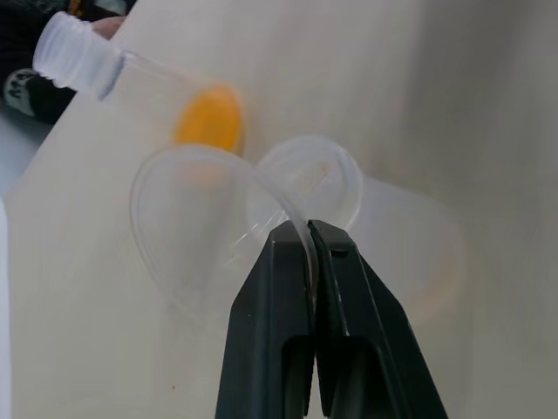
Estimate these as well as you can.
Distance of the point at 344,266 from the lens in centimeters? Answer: The camera is 7.0 cm from the point at 344,266.
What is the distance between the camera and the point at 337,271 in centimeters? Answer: Its depth is about 6.9 cm.
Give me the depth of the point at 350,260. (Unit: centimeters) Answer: Estimated at 7.2 cm.
